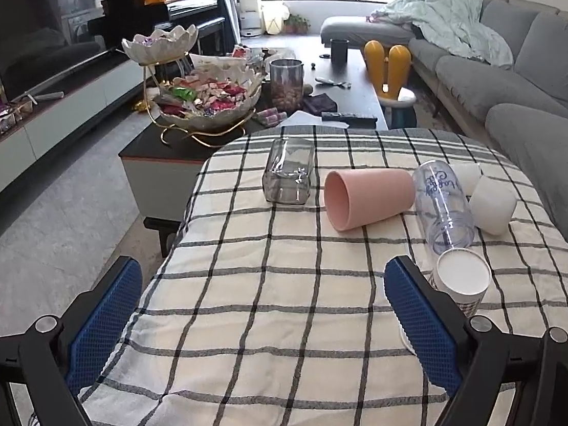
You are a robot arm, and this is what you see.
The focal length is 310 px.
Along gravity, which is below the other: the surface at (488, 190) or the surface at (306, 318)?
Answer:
surface at (306, 318)
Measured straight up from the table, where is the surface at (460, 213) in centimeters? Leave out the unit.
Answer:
5.3
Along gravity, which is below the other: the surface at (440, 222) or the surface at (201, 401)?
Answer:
surface at (201, 401)
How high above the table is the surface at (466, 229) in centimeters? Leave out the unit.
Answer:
4.3
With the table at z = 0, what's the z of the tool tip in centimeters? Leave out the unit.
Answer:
18.0
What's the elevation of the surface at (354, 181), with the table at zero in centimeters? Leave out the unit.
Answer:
6.8
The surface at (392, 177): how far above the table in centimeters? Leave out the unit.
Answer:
5.7
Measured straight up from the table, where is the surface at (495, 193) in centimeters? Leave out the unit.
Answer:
5.8
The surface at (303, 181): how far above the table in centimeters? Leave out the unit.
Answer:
4.0
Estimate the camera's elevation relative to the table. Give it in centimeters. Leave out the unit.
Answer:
28.3
